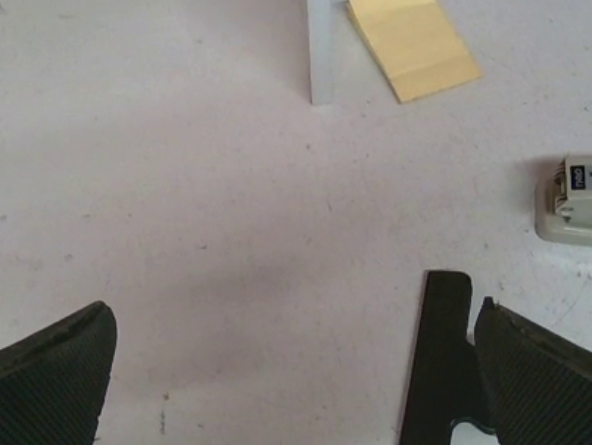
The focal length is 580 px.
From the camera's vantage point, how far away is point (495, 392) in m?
0.133

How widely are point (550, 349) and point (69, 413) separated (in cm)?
9.7

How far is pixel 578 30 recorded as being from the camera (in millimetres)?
339

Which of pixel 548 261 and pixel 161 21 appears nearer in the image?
pixel 548 261

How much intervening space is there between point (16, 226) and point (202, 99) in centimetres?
12.0

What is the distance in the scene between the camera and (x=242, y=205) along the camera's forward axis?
299 millimetres

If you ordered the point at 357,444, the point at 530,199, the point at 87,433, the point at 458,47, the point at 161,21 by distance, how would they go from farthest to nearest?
the point at 161,21
the point at 458,47
the point at 530,199
the point at 357,444
the point at 87,433

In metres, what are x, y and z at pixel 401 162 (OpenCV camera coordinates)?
(0.055, -0.031, 0.305)

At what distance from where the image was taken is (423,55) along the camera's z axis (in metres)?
0.331

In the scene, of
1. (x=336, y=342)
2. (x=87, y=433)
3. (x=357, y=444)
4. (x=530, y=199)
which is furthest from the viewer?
(x=530, y=199)

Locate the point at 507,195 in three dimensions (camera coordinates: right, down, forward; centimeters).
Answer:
(10.7, -1.4, 29.3)

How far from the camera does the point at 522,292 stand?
0.885ft

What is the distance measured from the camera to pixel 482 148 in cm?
30.7

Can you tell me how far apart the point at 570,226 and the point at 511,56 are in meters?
0.115

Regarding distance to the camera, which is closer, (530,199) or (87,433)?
(87,433)

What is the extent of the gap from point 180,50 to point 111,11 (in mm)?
58

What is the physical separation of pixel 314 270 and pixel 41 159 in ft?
0.536

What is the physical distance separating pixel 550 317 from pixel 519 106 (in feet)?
0.393

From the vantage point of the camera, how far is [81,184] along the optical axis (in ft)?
1.016

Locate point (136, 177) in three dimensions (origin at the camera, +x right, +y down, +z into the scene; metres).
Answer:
(-0.085, -0.024, 0.310)

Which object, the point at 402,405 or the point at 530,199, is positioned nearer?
the point at 402,405

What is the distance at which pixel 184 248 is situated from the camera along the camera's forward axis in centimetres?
29.0

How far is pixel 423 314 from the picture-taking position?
0.858ft
